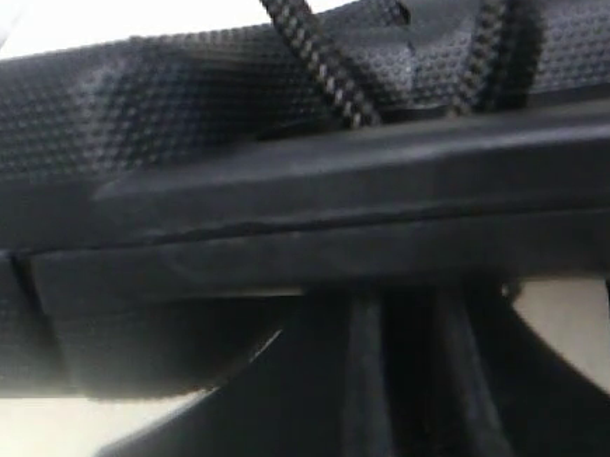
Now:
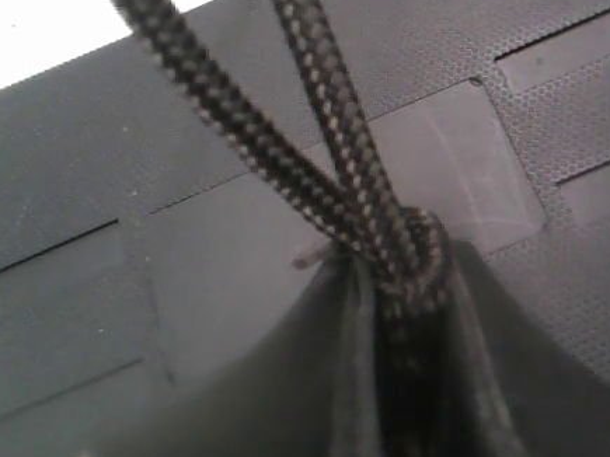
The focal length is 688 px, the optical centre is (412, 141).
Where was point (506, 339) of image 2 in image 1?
on the gripper
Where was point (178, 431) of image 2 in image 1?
on the gripper
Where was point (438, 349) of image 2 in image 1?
on the gripper
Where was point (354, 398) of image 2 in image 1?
on the gripper
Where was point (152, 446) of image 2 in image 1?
on the gripper
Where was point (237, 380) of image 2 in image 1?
on the gripper
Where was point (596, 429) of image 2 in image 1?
on the gripper
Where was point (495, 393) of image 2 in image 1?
on the gripper
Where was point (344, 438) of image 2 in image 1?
on the gripper
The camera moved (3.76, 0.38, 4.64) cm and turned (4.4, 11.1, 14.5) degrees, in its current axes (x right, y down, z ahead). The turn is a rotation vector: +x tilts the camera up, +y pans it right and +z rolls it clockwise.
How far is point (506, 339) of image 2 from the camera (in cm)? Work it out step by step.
Match in image 1: it moves with the camera, so can't triangulate
Estimated depth: about 8.3 cm
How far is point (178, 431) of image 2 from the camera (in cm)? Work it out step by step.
Match in image 1: it moves with the camera, so can't triangulate
Estimated depth: about 6.0 cm
